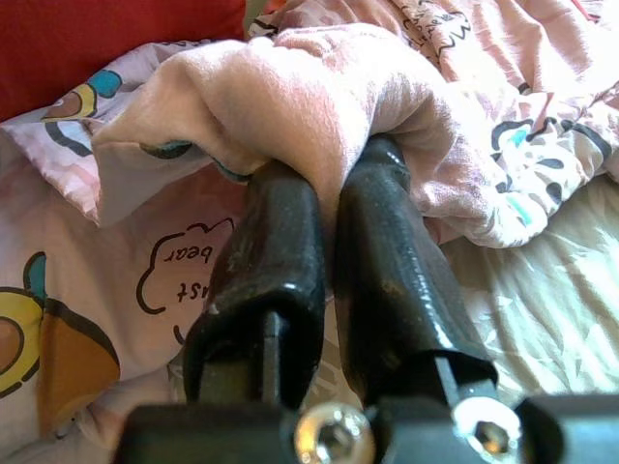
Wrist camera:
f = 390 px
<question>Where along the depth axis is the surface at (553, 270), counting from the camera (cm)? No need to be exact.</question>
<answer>38 cm</answer>
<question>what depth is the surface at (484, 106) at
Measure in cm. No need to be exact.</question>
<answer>41 cm</answer>
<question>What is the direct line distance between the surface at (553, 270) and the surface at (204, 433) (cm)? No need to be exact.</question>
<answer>42 cm</answer>
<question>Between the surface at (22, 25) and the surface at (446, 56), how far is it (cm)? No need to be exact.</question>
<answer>47 cm</answer>
